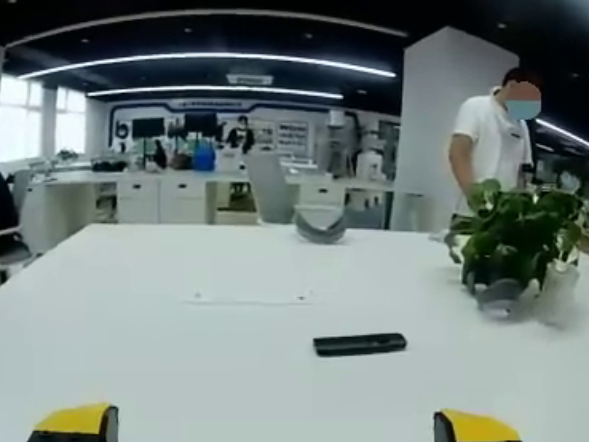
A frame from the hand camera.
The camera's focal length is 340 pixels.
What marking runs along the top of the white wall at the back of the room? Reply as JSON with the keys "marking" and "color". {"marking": "stripe", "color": "blue"}
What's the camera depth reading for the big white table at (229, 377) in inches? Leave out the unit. 15.8
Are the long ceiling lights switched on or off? The long ceiling lights are switched on.
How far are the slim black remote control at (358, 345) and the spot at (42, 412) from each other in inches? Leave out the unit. 17.9
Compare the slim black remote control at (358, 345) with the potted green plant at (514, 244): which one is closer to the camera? slim black remote control
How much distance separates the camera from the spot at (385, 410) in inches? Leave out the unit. 13.9
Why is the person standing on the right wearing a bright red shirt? The shirt is white, not red.
